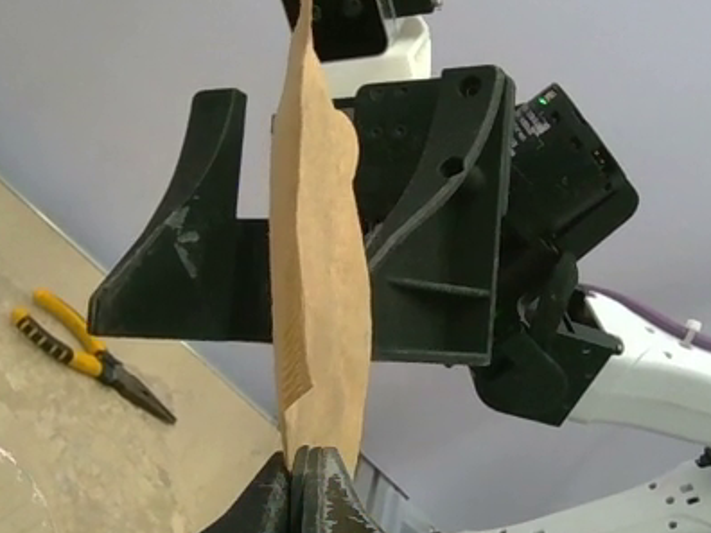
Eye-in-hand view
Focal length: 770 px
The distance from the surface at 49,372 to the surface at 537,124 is 45 cm.
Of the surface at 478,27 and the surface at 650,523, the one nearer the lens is the surface at 650,523.
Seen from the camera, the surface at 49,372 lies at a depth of 61 cm.
